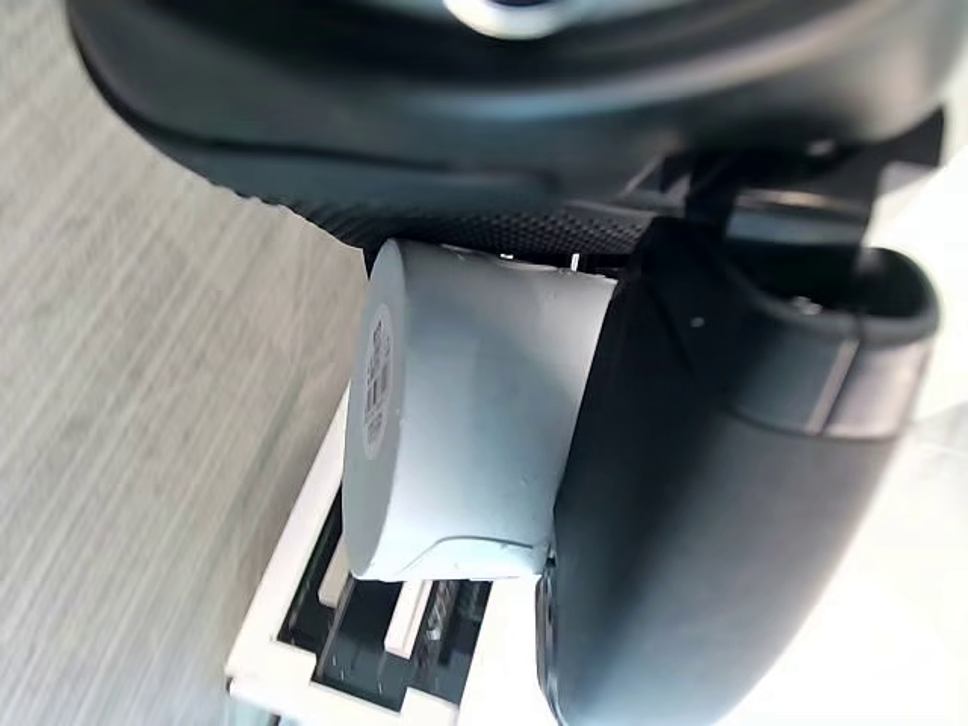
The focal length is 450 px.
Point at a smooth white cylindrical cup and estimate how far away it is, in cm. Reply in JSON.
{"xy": [475, 348], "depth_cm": 7.5}
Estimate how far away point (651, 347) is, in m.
0.054
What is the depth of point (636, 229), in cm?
6.9
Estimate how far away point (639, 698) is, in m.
0.066
